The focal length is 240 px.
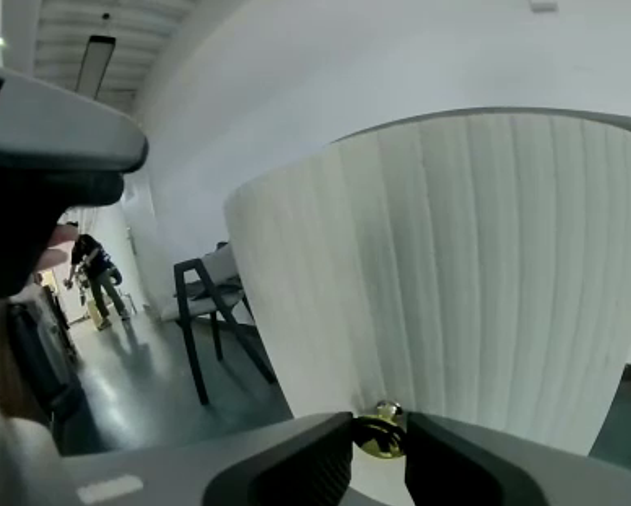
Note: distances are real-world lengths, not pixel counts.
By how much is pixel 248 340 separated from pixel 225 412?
35.0 cm

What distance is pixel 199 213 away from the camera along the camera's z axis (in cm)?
174.3

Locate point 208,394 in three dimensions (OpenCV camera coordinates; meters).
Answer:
(-0.570, 0.678, 1.114)

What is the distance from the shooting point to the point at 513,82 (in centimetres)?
52.1

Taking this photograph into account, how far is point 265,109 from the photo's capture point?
1.16 meters

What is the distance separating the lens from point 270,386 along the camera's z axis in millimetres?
1043

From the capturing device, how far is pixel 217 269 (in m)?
0.98

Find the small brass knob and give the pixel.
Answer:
(381, 431)

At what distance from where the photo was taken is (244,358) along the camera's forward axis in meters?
1.33

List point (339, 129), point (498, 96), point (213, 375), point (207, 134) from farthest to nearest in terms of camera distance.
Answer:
point (207, 134)
point (213, 375)
point (339, 129)
point (498, 96)

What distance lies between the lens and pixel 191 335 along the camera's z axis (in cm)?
98.5

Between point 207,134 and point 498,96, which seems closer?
point 498,96

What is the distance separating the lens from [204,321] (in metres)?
2.05

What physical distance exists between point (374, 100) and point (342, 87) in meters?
0.16

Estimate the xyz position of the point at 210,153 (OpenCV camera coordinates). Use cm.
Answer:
(-65.7, -61.3, 151.8)

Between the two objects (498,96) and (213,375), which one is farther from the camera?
(213,375)

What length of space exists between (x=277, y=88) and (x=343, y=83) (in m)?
0.37

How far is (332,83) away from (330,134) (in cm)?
20.6

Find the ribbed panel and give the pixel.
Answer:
(459, 288)
